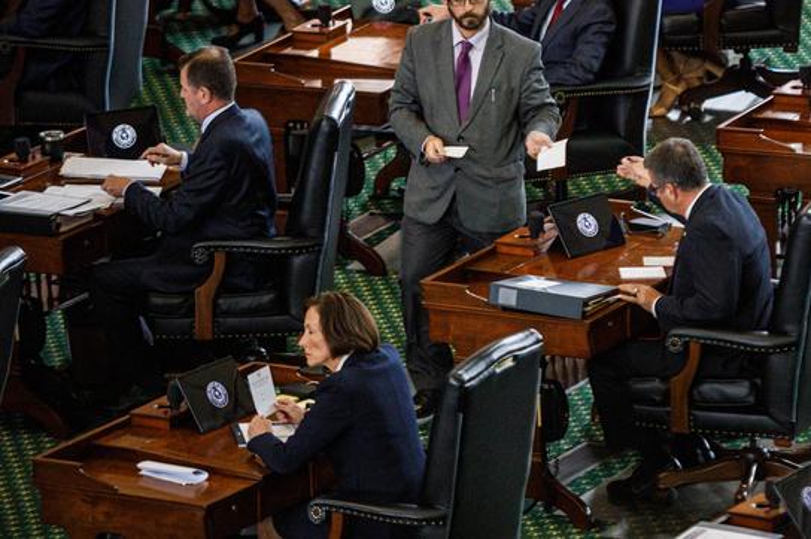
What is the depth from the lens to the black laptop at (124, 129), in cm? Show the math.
Edge pixels: (85, 132), (161, 132)
Physical size across the view: about 25.4 cm
Size in the image = 161 - 85 = 76 px
Focal length: about 4570 px
Depth = focal length * physical size / size in the image = 4570 * 25.4 / 76 = 1527.3 cm
